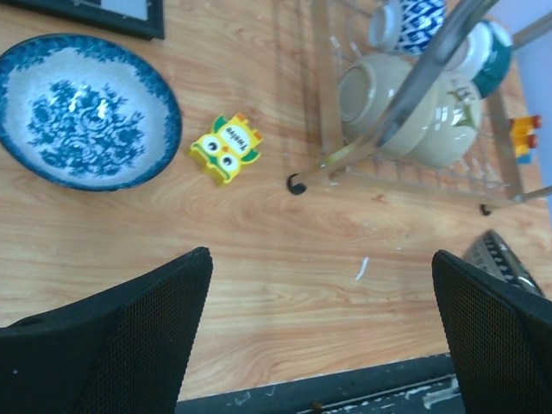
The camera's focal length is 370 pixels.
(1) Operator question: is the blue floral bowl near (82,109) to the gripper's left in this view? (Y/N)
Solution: Y
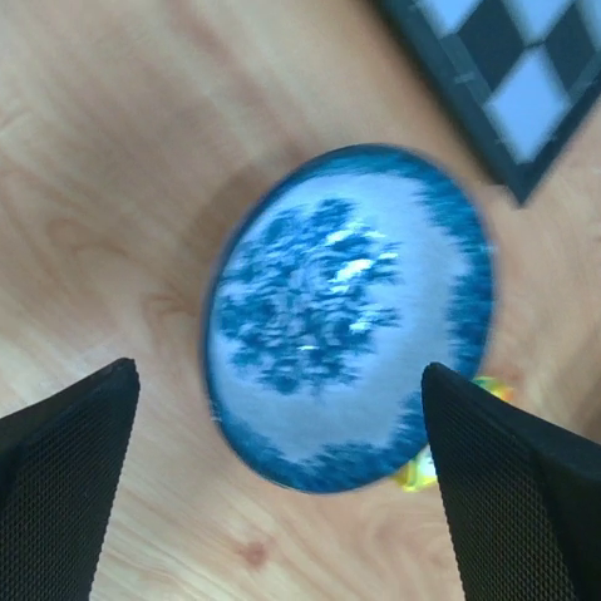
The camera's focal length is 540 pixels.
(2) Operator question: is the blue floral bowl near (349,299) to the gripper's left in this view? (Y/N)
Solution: N
